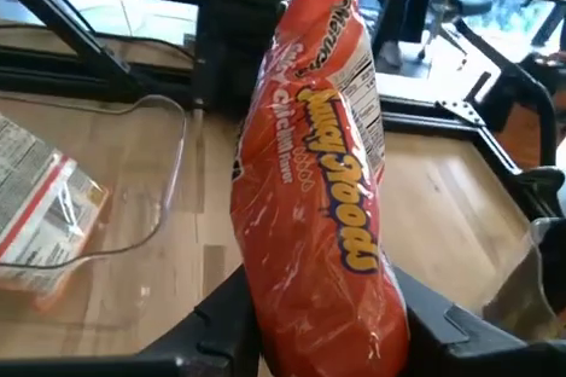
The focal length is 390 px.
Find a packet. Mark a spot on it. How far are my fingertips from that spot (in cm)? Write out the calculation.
Where the fingertips would meet: at (313, 277), depth ~ 10.9 cm
Packet: at (330, 305), depth ~ 7.1 cm
Ahead = object depth - fingertip depth = 7.1 - 10.9 = -3.8 cm
Right of the fingertips ~ -0.1 cm
Down from the fingertips ~ -0.1 cm
Total distance = sqrt(ahead**2 + right**2 + down**2) = sqrt((-3.8)**2 + (-0.1)**2 + (-0.1)**2) = 3.8 cm
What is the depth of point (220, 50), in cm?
46.9
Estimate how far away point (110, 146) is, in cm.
43.5
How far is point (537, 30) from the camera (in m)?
2.986
